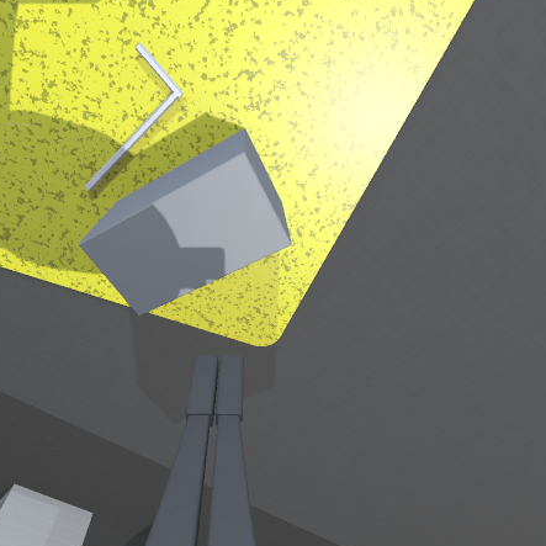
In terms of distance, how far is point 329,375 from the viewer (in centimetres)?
28.0

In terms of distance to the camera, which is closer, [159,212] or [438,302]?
[159,212]

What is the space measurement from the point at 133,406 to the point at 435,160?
0.270 m

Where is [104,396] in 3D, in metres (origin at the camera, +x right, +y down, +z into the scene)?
(-0.132, 0.097, 0.279)

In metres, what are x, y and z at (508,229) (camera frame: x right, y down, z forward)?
(0.137, -0.025, 0.228)

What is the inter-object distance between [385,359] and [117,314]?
0.192 m

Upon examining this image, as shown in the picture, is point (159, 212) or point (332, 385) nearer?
point (159, 212)

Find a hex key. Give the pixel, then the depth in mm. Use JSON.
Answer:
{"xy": [148, 121], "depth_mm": 181}

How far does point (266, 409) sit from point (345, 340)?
90 mm

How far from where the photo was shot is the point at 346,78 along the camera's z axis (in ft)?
0.596

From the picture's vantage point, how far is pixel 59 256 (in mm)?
217

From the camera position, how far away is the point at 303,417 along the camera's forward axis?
0.990ft

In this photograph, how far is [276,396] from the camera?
11.34 inches

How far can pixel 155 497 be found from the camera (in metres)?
1.838

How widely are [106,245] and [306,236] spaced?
0.112m

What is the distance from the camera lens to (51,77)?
6.77 inches

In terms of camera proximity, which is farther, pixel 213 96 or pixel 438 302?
pixel 438 302

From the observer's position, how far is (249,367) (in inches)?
10.70

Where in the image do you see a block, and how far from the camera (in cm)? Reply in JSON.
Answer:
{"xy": [190, 226], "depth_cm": 15.3}
